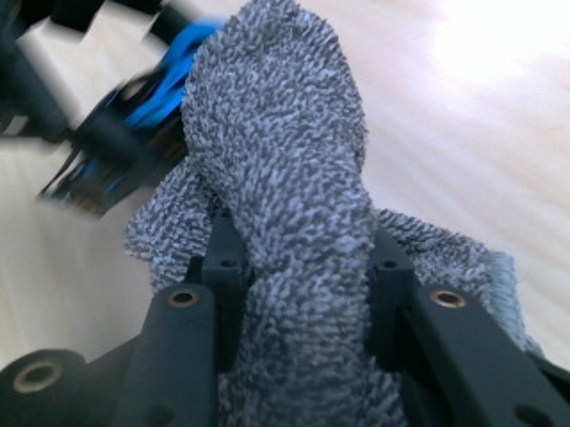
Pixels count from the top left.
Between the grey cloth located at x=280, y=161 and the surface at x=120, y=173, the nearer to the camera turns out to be the grey cloth located at x=280, y=161.
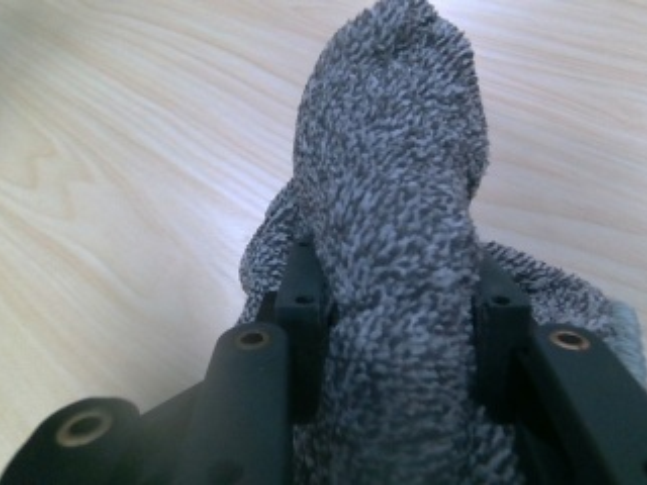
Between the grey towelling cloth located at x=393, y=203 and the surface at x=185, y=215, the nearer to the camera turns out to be the grey towelling cloth located at x=393, y=203.
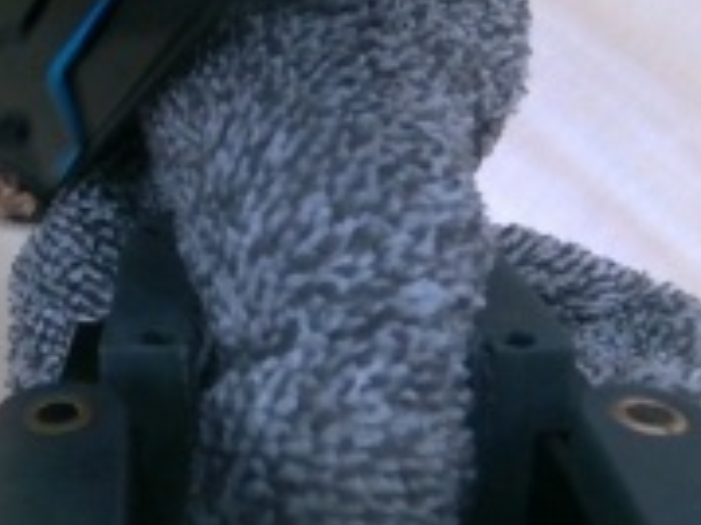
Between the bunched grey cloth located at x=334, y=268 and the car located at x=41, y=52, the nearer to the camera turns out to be the bunched grey cloth.
